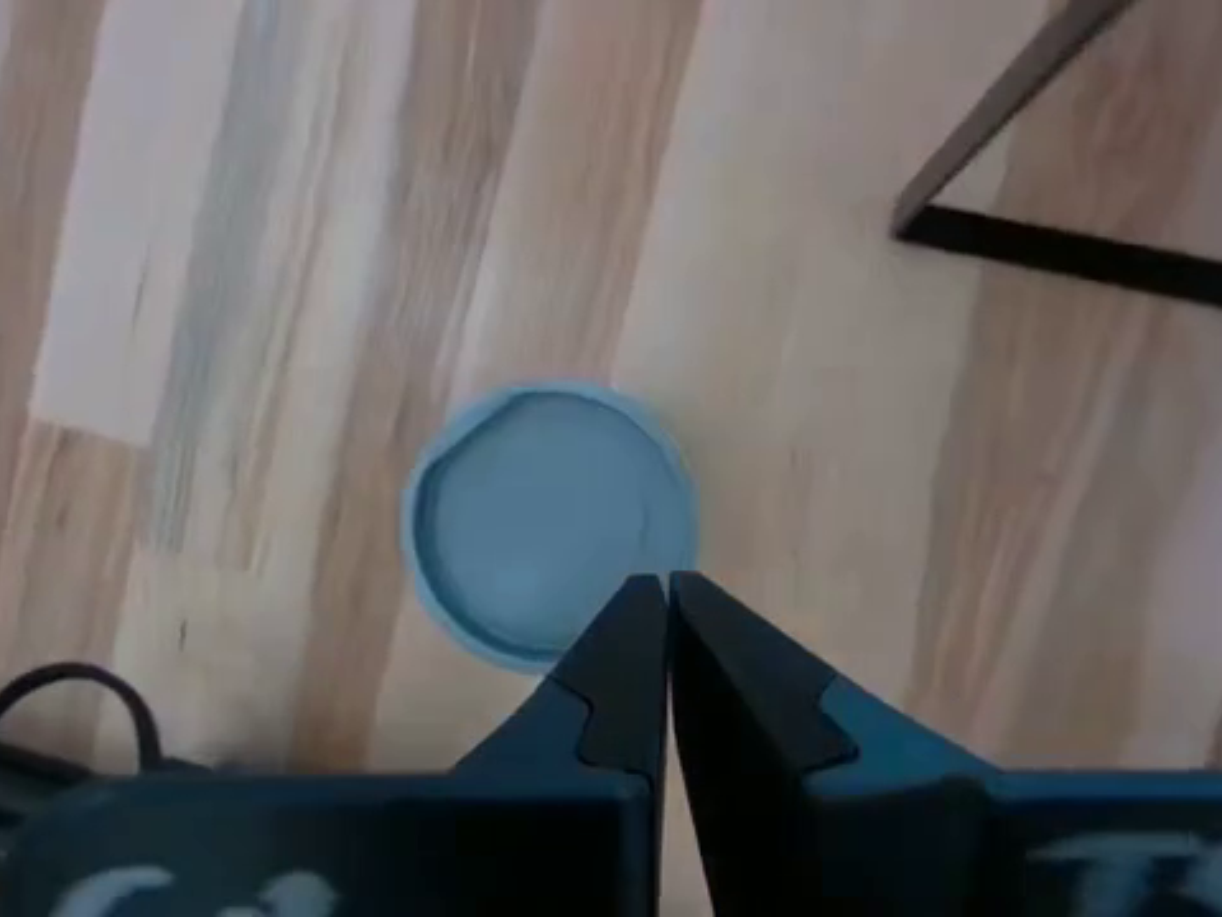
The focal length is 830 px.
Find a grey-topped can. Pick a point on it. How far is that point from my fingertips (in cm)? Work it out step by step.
Where the fingertips would meet: pixel (662, 610), depth ~ 11.0 cm
Grey-topped can: pixel (543, 518), depth ~ 19.7 cm
Ahead = object depth - fingertip depth = 19.7 - 11.0 = 8.7 cm
Right of the fingertips ~ -2.0 cm
Down from the fingertips ~ -0.7 cm
Total distance = sqrt(ahead**2 + right**2 + down**2) = sqrt(8.7**2 + (-2.0)**2 + (-0.7)**2) = 9.0 cm
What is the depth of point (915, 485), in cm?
23.9
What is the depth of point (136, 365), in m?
0.27
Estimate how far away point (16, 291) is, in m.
0.28
